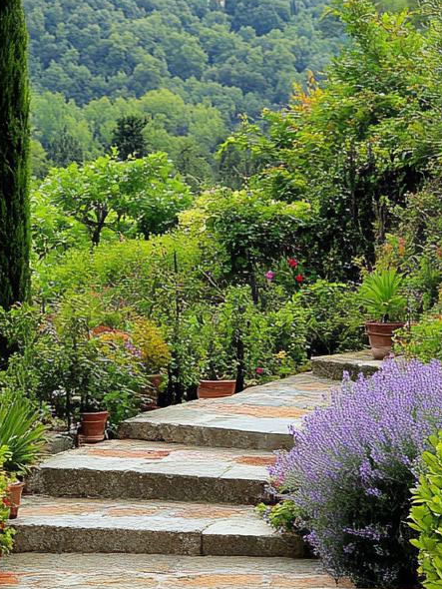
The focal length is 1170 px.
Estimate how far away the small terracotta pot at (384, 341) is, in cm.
939.1
